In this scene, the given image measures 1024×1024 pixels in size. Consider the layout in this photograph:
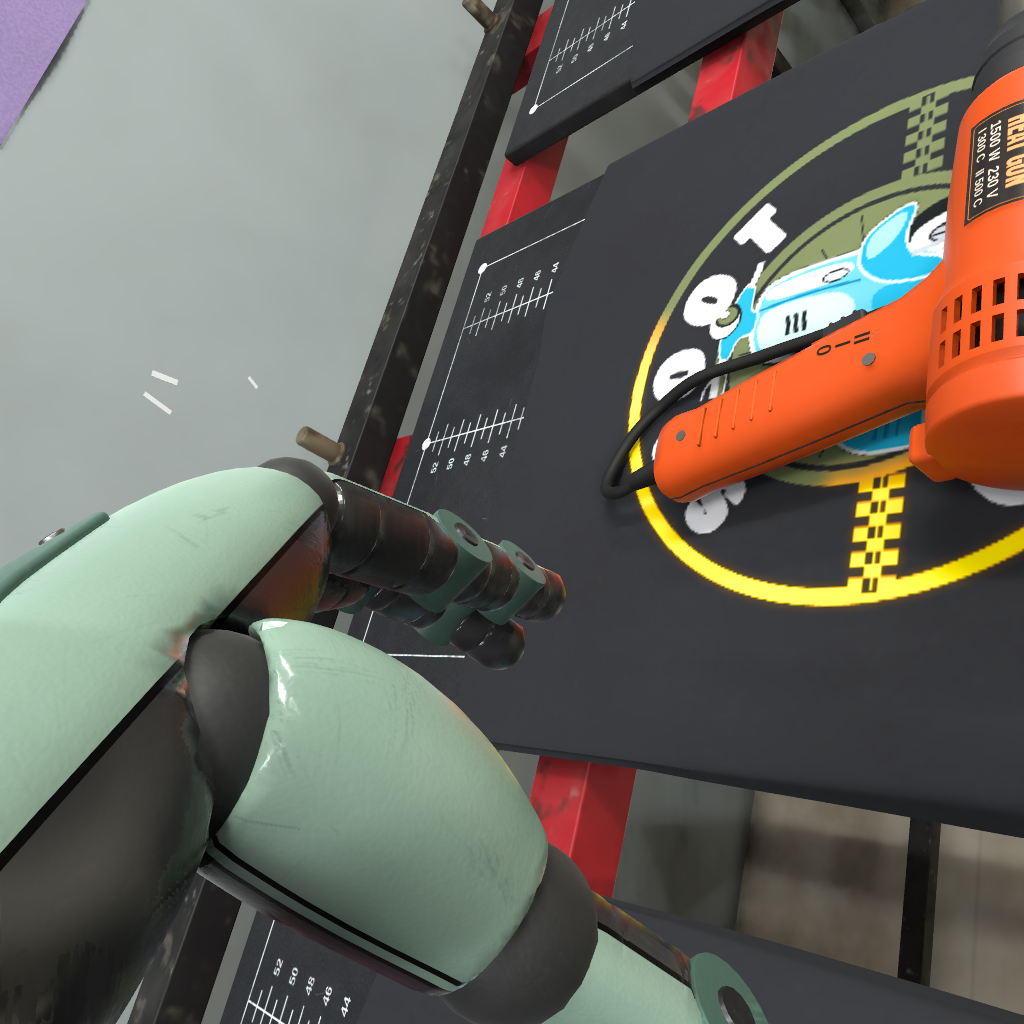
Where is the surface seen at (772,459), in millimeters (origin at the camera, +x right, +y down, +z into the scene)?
(121, -24, 405)

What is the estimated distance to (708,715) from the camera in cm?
40.4

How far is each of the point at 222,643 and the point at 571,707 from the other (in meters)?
0.404

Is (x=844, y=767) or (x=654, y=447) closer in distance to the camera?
(x=844, y=767)

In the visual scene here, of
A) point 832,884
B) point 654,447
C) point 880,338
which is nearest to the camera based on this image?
point 880,338

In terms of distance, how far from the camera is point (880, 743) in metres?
0.341

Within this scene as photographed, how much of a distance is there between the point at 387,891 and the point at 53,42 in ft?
2.726

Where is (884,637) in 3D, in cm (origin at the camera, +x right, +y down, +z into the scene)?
(15.3, 5.2, 35.9)

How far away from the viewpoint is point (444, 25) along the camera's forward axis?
1.002 m

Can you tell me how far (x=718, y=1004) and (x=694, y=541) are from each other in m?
0.366

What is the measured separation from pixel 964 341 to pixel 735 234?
0.256 meters

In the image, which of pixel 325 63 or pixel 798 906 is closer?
pixel 325 63

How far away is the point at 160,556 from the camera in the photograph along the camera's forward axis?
0.271ft

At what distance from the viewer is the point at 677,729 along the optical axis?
41.3cm

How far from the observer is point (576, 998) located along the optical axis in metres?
0.088

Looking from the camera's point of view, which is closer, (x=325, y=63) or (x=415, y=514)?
(x=415, y=514)

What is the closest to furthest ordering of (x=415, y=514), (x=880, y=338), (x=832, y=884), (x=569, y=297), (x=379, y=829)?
(x=379, y=829) → (x=415, y=514) → (x=880, y=338) → (x=569, y=297) → (x=832, y=884)

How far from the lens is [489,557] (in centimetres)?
15.5

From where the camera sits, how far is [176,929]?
0.625 meters

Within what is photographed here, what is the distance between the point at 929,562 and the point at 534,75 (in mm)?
696

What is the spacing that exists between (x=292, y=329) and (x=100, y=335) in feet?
0.576

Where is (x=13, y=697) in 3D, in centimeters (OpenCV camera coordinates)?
(-3.5, 1.3, 6.1)

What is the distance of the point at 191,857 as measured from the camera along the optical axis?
2.63 inches
